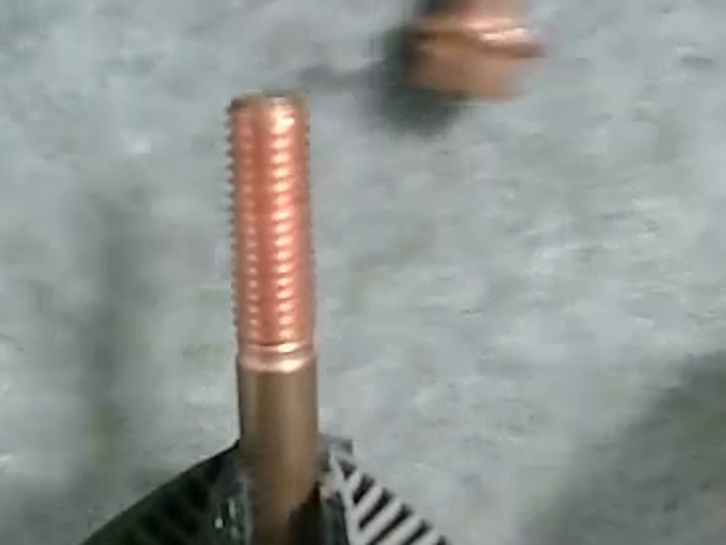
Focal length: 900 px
### Please determine whether the spot at [271, 136] is closer to the camera than the spot at [526, 110]. Write 1 for yes and 0 for no.
1

### Guess how far the copper bolt at pixel [269, 285] is from the lens. (Unit: mm) Digits only.
116

### The spot at [450, 359]: more than 300 mm from the lens or not? Write 1 for yes and 0 for no.
0

### The spot at [48, 460] — depth (mm)? Digits only.
168

### Find the real distance, not the image one, between the copper bolt at pixel [269, 285] and the spot at [271, 136]. (Unit: mm) Digits only.
19

### Find the depth of the spot at [653, 496]. (Unit: mm) Digits only.
214

